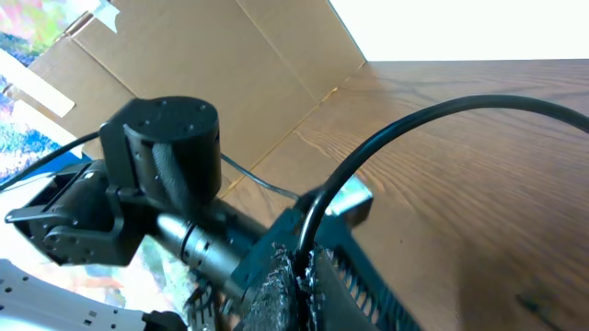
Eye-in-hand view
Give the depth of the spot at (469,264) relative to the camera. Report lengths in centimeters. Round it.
It's 35cm away.
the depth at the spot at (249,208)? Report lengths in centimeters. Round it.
It's about 80cm away.
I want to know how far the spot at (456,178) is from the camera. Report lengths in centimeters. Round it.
Looks like 45cm.
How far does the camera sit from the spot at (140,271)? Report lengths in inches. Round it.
Approximately 38in.
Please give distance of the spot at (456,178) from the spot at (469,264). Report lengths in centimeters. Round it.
approx 14cm
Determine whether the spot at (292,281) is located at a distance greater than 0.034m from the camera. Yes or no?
Yes
